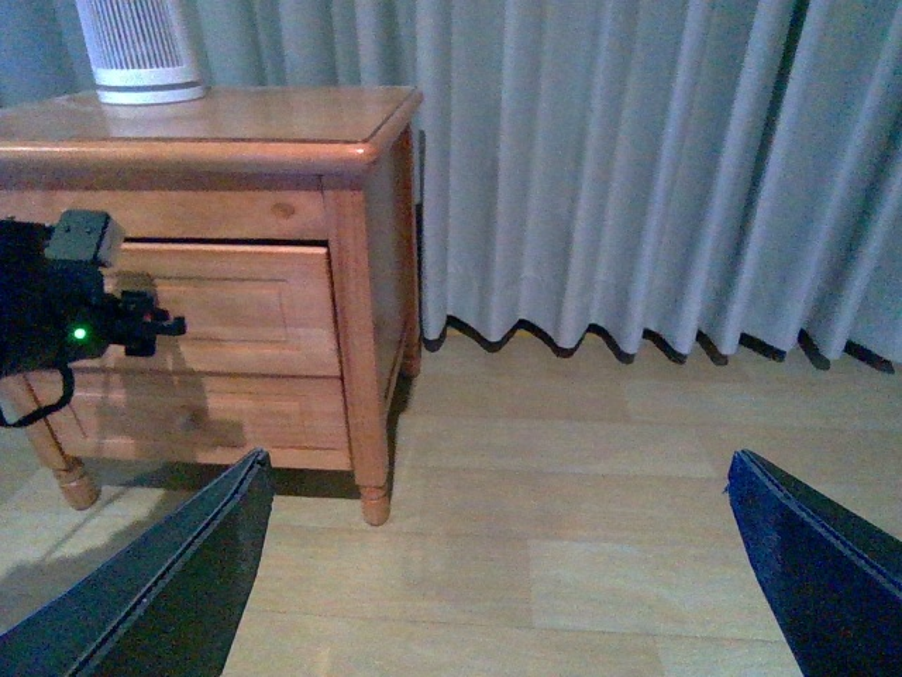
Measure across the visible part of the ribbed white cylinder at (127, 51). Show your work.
True size ≈ 11.7 cm
Edges: (89, 61), (189, 37)
Size in the image = √((189 − 89)² + (61 − 37)²) = 103 px
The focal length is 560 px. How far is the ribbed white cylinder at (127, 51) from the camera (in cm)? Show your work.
Distance = focal length × true size / size in the image = 560 × 11.7 / 103 = 63.6 cm
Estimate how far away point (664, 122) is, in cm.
88.8
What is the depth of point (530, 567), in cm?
71.0
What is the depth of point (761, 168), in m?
0.915
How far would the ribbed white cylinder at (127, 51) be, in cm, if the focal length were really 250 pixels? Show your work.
Distance = focal length × true size / size in the image = 250 × 11.7 / 103 = 28.4 cm
